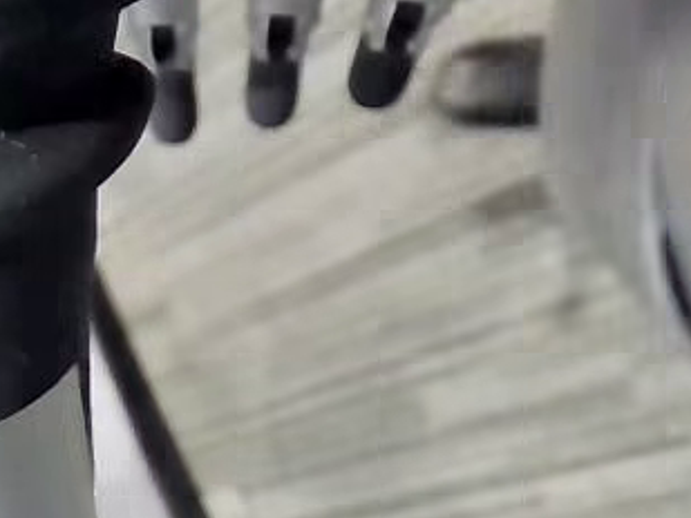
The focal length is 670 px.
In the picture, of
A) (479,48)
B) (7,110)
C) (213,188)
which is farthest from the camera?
(213,188)

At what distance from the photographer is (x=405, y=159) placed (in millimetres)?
632

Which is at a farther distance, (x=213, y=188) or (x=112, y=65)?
(x=213, y=188)

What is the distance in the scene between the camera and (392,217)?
649 mm

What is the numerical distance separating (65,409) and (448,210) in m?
0.572

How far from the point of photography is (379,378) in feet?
2.254

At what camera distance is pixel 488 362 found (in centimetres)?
64.6

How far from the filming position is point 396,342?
0.673m

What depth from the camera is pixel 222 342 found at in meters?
0.745

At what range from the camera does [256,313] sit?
723 mm

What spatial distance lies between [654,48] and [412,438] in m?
0.578

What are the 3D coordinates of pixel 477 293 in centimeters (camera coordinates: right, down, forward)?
(11.3, 2.9, 63.6)

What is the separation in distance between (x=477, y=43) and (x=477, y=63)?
17mm

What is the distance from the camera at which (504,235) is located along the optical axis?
0.617m

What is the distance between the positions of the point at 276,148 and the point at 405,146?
0.431 ft

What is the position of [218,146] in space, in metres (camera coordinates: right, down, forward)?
(-0.134, -0.120, 0.698)

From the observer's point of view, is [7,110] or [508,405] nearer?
[7,110]

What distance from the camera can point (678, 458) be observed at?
60.8 centimetres

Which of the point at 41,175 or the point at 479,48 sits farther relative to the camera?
the point at 479,48

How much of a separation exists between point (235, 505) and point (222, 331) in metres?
0.203

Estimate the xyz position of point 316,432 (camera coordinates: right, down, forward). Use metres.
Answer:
(-0.033, 0.179, 0.724)

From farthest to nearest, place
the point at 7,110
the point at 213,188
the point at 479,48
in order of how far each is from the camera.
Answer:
the point at 213,188 → the point at 479,48 → the point at 7,110

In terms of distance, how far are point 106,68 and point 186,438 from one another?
745 millimetres
